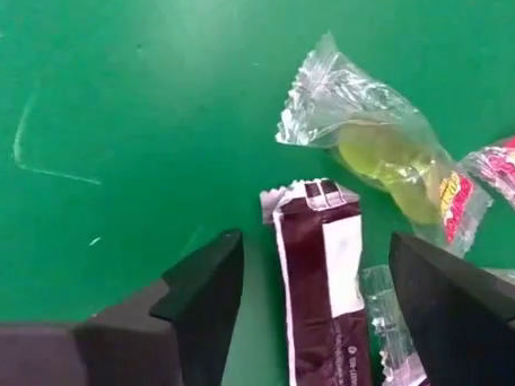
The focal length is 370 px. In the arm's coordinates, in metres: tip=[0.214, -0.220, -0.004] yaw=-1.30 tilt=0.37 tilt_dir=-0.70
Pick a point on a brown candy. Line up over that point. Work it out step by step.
Brown candy: at (320, 278)
Where the gripper would land: (321, 249)
Offset right in the picture ≈ -0.003 m
Offset up in the picture ≈ -0.006 m
Picture right, in the arm's axes = (cos(yaw), sin(yaw)) = (cos(-1.30), sin(-1.30)) = (0.267, -0.964)
Picture up, in the arm's axes = (-sin(yaw), cos(yaw)) = (0.964, 0.267)
Move = offset right * picture right + offset up * picture up = -0.003 * (0.267, -0.964) + (-0.006) * (0.964, 0.267) = (-0.007, 0.001) m
Target = tip + move = (0.214, -0.220) + (-0.007, 0.001) = (0.207, -0.219) m
Length of the move = sqrt((-0.007)^2 + 0.001^2) = 0.007 m
Lined up before the move (within 0.02 m)? 0.007 < 0.02, so yes
